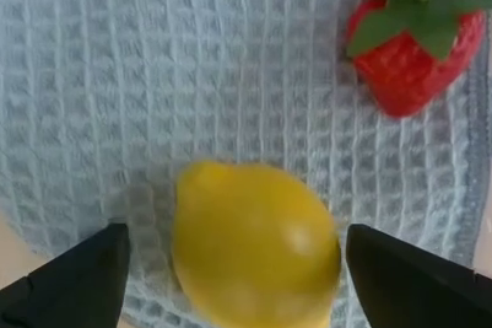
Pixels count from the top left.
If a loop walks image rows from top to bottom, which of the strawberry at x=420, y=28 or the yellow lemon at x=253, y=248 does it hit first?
The strawberry
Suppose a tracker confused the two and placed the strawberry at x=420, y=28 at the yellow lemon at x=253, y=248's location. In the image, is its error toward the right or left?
Left
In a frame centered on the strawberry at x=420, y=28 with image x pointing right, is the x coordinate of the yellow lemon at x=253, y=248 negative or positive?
Negative
